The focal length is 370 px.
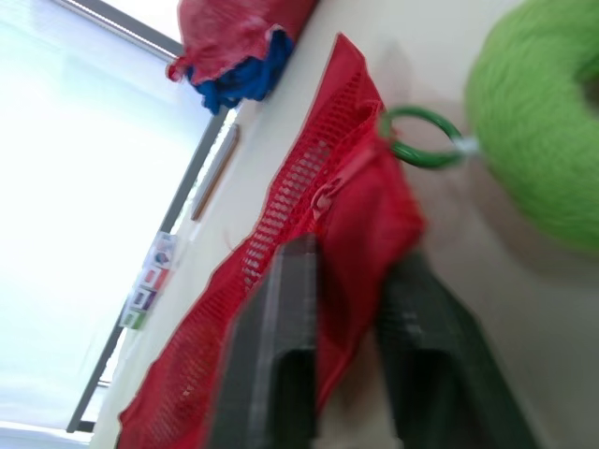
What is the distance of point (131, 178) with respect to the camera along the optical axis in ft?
2.737

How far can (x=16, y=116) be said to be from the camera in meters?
0.776

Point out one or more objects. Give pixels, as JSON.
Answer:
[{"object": "green ring", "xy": [416, 140]}]

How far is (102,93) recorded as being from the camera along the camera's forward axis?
76.8cm

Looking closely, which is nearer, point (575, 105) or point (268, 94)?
point (575, 105)

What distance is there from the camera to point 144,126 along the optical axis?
0.795m

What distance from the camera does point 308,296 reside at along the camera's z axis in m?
0.066

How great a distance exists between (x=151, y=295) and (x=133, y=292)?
0.123ft

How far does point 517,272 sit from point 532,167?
0.024 metres

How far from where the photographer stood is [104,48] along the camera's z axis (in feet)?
2.422

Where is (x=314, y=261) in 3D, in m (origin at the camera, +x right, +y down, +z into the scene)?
(0.003, 0.008, 0.075)

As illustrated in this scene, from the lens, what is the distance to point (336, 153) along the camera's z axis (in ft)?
0.457

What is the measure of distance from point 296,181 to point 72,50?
813mm

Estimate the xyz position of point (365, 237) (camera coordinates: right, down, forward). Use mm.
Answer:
(13, 2, 72)

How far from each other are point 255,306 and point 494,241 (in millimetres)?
59

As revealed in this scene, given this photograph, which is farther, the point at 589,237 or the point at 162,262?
the point at 162,262

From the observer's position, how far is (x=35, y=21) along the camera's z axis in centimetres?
71.1

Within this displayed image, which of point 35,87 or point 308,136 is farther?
point 35,87
